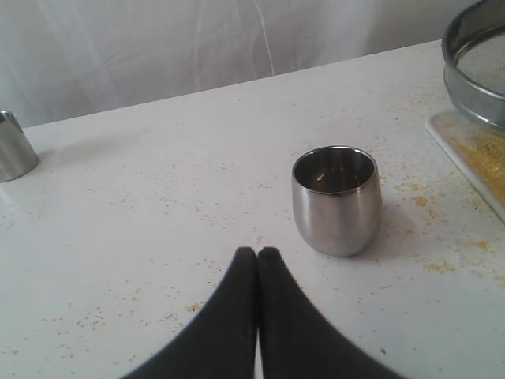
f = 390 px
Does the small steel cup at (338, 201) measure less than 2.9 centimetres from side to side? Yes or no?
no
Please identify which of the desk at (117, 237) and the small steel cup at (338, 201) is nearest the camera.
the small steel cup
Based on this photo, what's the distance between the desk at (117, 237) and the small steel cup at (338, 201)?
around 0.233 metres
